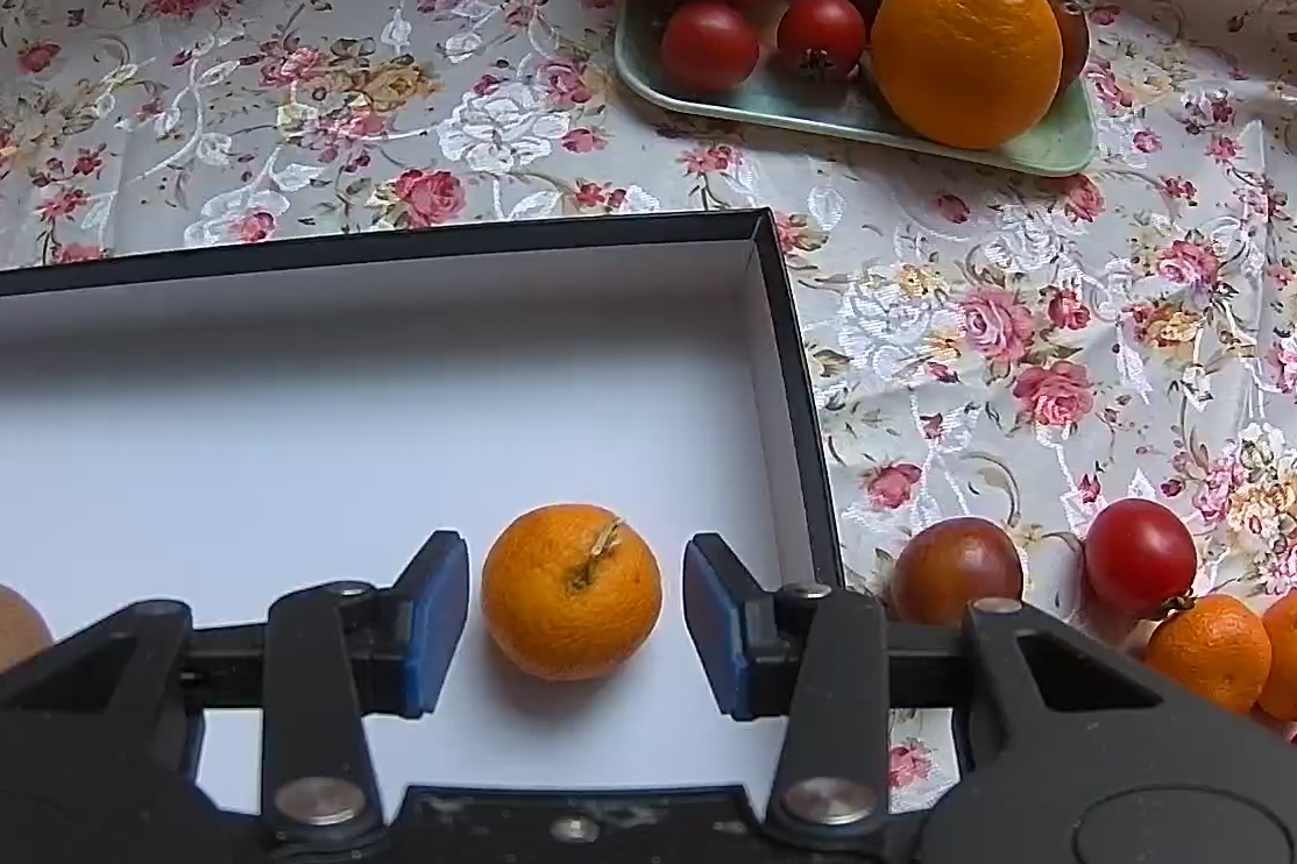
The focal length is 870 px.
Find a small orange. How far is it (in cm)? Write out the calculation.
Position in the image: (572, 581)
Endpoints: (571, 504), (571, 679)
Apparent size = 679 − 504 = 175 px
Real size ≈ 4.0 cm
Distance = focal length × real size ÷ apparent size = 870 × 4.0 ÷ 175 = 19.9 cm
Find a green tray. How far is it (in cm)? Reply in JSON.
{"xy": [779, 98], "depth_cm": 29.5}
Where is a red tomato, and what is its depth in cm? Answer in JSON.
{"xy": [1141, 554], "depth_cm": 19.4}
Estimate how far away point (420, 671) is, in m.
0.09
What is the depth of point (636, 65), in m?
0.29
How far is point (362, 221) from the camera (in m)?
0.27
